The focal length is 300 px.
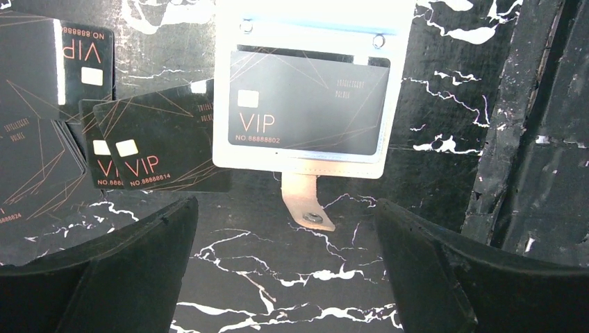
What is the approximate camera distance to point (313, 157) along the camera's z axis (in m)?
0.175

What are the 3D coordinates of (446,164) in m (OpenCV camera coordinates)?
(0.100, -0.003, 0.189)

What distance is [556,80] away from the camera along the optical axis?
179 mm

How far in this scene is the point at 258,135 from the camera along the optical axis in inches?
6.70

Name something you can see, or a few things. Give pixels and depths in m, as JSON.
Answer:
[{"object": "black card", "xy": [305, 104], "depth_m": 0.166}]

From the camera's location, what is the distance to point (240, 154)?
0.176 meters

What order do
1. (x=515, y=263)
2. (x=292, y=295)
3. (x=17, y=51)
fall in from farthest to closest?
1. (x=292, y=295)
2. (x=17, y=51)
3. (x=515, y=263)

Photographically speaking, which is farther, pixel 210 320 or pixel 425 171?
pixel 210 320

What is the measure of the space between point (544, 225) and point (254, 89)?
21.8 centimetres

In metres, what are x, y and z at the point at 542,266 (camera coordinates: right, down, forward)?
(0.056, 0.022, 0.066)

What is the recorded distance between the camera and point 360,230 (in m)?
0.201

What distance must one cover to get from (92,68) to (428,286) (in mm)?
193

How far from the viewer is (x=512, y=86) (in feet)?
0.591

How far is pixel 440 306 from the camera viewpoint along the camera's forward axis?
0.281ft

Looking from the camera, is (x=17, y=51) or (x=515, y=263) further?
(x=17, y=51)

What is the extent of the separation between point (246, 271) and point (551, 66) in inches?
9.07

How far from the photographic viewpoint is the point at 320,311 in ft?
0.721

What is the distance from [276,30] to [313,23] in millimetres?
19
